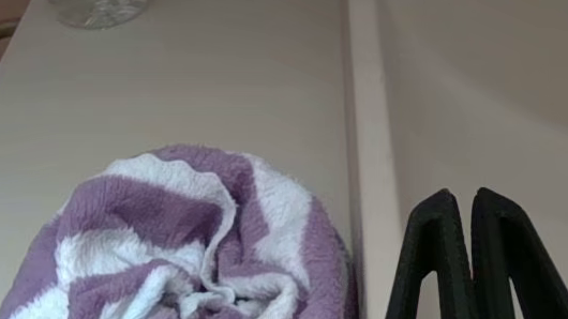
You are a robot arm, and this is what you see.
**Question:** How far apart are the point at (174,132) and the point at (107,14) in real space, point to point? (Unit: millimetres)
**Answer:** 136 millimetres

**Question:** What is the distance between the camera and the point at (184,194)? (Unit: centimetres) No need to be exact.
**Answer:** 32 centimetres

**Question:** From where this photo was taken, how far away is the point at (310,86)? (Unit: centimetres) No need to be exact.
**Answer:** 47 centimetres

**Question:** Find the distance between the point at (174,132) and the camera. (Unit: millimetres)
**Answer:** 448 millimetres

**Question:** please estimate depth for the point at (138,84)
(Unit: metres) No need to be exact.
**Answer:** 0.49 metres

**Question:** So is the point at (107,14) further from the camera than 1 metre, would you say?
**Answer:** No

